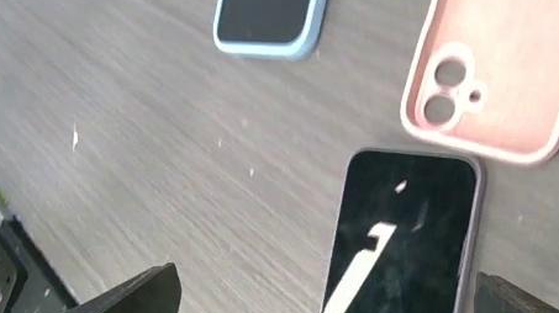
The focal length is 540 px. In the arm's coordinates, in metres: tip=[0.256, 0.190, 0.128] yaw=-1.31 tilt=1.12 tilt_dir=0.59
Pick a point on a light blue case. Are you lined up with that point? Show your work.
Light blue case: pixel (293, 51)
Spot straight below the gripper: (459, 288)
Offset right in the picture: about -0.090 m
Offset up in the picture: about 0.133 m
Picture right, in the arm's axes = (cos(yaw), sin(yaw)) = (cos(-1.31), sin(-1.31)) = (0.258, -0.966)
Picture up, in the arm's axes = (-sin(yaw), cos(yaw)) = (0.966, 0.258)
Move = offset right * picture right + offset up * picture up = -0.090 * (0.258, -0.966) + 0.133 * (0.966, 0.258) = (0.105, 0.121) m
Target = tip + move = (0.256, 0.190) + (0.105, 0.121) = (0.361, 0.311) m
Length of the move = sqrt(0.105^2 + 0.121^2) = 0.160 m
Lined up (within 0.02 m)? 0.160 >= 0.02, so no
